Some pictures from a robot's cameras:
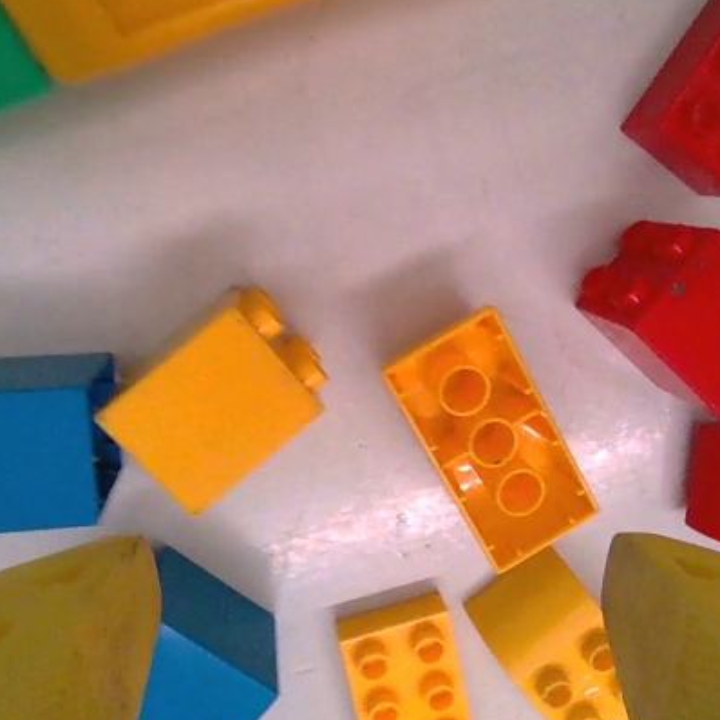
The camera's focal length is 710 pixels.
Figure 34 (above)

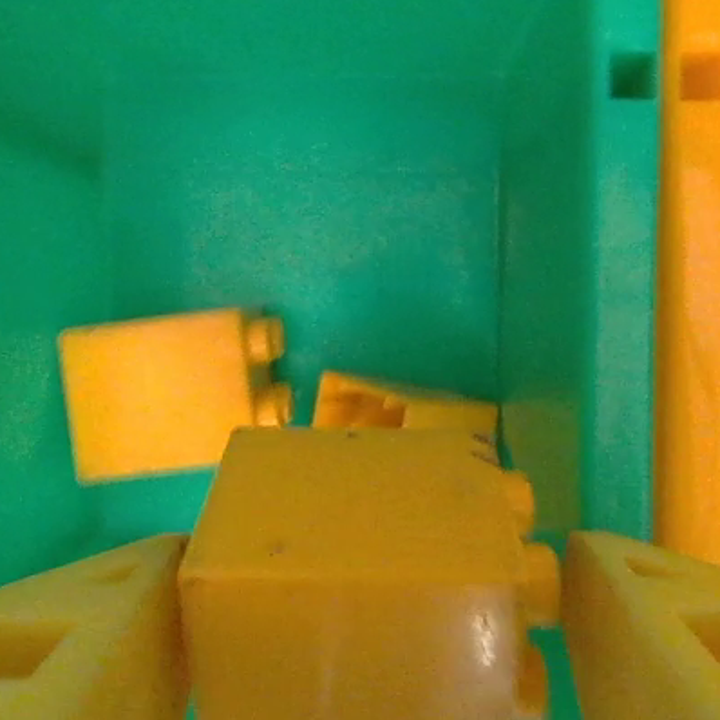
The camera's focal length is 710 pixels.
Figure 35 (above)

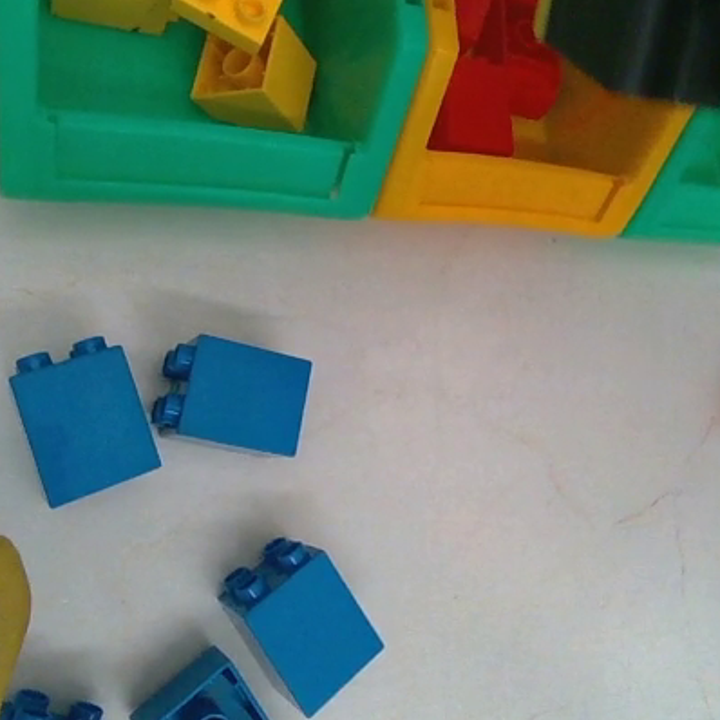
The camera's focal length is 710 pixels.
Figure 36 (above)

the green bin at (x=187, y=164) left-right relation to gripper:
left
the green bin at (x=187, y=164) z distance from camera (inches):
9
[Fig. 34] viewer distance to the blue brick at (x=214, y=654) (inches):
6
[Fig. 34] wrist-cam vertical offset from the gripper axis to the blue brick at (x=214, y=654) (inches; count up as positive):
-3
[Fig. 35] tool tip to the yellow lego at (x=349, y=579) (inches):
1
